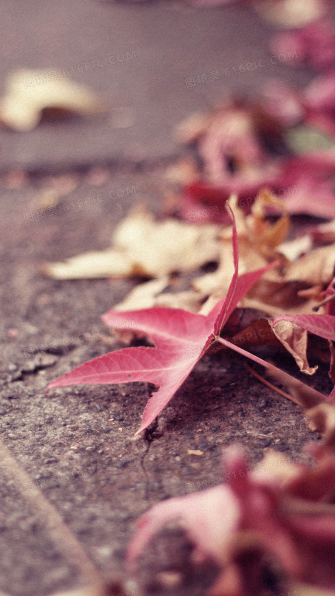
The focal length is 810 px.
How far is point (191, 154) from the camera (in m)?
0.50
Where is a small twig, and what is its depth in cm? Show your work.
Position in the image: (271, 384)
Edges: (244, 366), (300, 405)
Size in the image = √((300 − 244)² + (405 − 366)²) = 68 px
Physical size ≈ 2.4 cm
Depth = focal length × physical size / size in the image = 810 × 2.4 / 68 = 28.6 cm
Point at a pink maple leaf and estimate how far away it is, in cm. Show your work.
Position in the image: (168, 343)
Edges: (46, 389), (271, 265)
Size in the image = √((271 − 46)² + (389 − 265)²) = 257 px
Physical size ≈ 8.1 cm
Depth = focal length × physical size / size in the image = 810 × 8.1 / 257 = 25.5 cm
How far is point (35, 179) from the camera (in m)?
0.47
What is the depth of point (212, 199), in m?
0.39
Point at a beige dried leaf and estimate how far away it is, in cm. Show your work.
Position in the image: (145, 250)
Edges: (41, 269), (217, 234)
Size in the image = √((217 − 41)² + (269 − 234)²) = 179 px
Physical size ≈ 8.2 cm
Depth = focal length × physical size / size in the image = 810 × 8.2 / 179 = 37.1 cm
